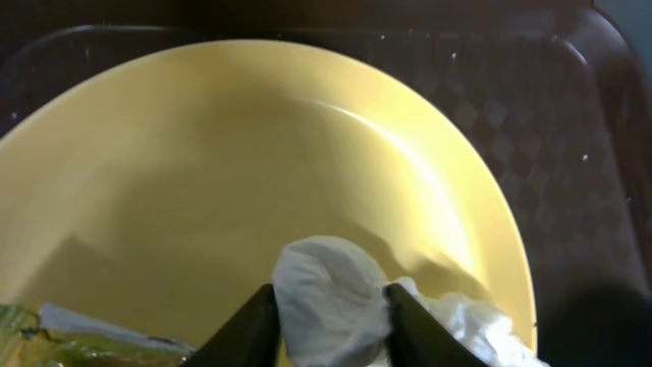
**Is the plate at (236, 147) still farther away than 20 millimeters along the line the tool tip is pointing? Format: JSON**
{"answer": true}

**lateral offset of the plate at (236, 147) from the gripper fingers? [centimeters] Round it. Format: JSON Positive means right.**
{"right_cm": -3}

